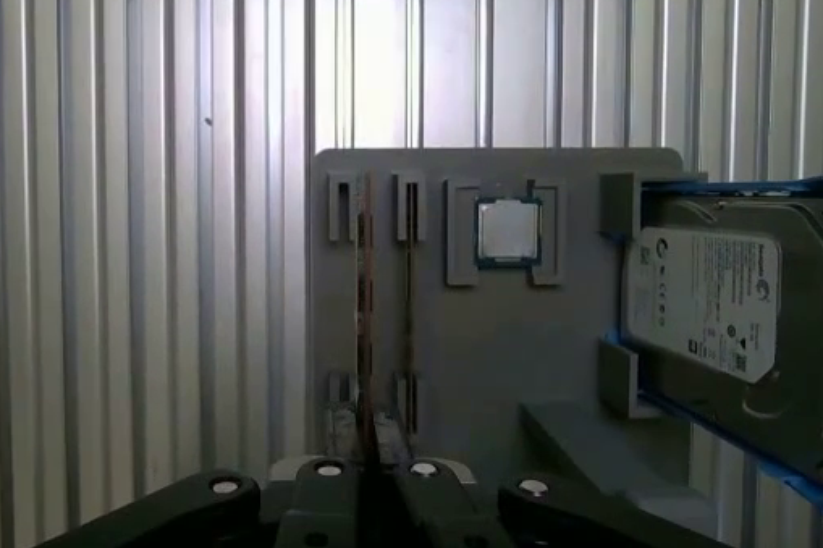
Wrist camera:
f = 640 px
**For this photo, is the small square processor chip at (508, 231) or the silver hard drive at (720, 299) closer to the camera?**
silver hard drive

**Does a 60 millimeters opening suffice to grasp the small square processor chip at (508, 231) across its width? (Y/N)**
Y

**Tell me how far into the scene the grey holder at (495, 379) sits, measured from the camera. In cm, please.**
35.7

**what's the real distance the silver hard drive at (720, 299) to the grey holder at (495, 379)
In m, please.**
0.127

